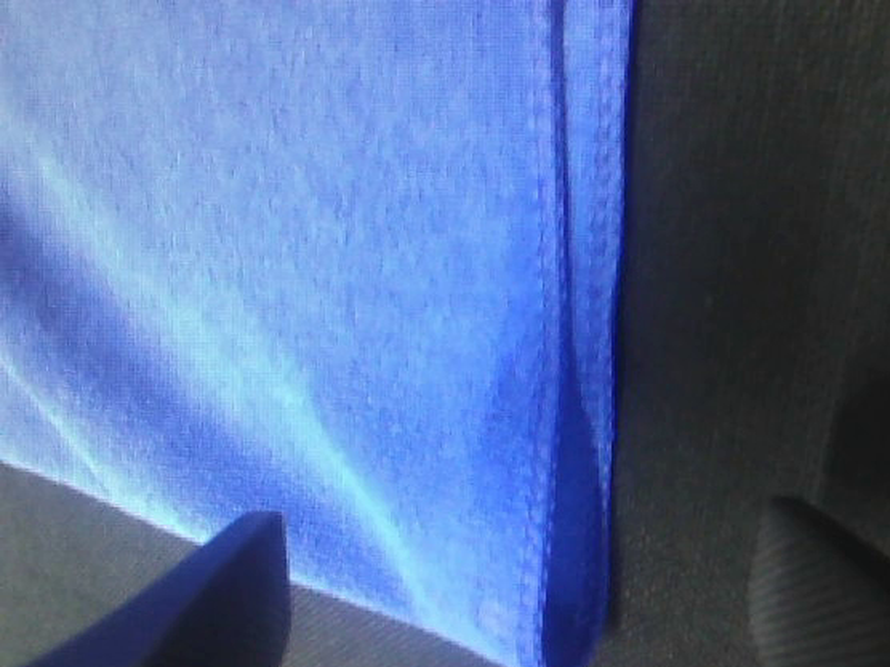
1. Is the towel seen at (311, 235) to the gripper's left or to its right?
left
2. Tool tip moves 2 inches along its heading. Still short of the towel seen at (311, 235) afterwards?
yes
